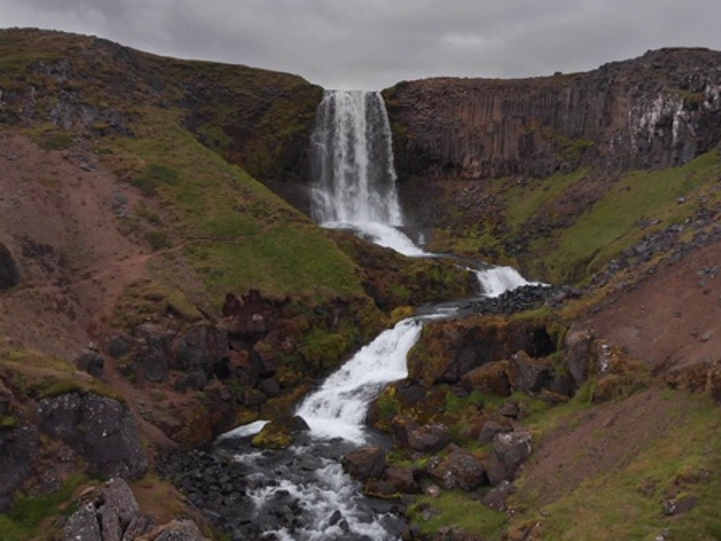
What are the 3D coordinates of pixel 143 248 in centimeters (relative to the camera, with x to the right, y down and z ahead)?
(-1577, -163, 5112)

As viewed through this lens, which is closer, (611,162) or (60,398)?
(60,398)

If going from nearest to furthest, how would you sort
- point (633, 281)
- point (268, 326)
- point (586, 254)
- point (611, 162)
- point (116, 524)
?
point (116, 524) < point (633, 281) < point (268, 326) < point (586, 254) < point (611, 162)

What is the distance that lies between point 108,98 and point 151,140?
7.24 metres

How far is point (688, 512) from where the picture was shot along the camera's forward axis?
66.2 ft

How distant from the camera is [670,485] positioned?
847 inches

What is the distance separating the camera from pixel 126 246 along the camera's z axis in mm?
50772

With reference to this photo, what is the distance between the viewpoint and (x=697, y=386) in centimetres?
2637

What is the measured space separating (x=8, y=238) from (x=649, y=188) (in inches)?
2192

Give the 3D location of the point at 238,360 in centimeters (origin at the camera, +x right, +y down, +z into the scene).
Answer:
(-766, 568, 4385)

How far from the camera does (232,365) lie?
1715 inches

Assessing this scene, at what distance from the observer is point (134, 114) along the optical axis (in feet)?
229

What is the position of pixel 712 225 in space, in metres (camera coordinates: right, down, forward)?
(21.47, -2.74, 40.85)

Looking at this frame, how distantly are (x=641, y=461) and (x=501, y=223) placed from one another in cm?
5636

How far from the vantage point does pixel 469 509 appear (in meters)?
27.0

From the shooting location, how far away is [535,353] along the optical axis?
128 ft

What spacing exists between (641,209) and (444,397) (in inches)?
1444

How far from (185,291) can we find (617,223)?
4066 cm

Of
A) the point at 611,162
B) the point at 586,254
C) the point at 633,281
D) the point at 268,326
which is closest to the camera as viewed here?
the point at 633,281

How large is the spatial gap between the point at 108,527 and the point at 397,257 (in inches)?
1584

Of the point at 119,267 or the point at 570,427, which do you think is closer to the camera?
the point at 570,427

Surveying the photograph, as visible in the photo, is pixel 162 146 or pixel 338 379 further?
pixel 162 146

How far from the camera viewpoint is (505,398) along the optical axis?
117 ft
